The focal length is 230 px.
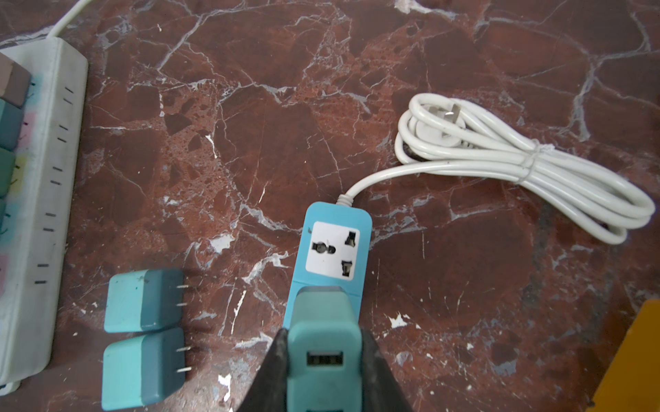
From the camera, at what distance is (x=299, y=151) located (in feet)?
0.717

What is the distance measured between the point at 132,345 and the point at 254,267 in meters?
0.095

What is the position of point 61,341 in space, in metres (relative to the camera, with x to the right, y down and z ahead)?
(-0.223, 0.107, 0.198)

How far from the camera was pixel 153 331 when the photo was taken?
0.175m

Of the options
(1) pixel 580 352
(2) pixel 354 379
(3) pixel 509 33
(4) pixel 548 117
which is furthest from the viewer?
(3) pixel 509 33

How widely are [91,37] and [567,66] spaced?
20.27 inches

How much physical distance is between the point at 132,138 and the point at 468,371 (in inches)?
14.04

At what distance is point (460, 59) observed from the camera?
0.225 metres

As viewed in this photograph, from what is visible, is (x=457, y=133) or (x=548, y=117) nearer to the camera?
(x=457, y=133)

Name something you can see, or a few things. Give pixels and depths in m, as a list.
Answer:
- blue strip (333,217): 0.169 m

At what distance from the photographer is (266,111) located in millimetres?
232

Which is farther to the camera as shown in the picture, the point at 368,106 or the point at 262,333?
the point at 368,106

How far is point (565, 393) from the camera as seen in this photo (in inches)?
6.21

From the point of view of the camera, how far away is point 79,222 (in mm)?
223

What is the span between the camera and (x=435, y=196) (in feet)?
0.646

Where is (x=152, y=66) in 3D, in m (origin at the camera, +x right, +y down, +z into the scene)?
(-0.190, -0.149, 0.261)

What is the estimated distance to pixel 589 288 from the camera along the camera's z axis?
17.1 centimetres

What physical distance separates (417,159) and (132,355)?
0.259m
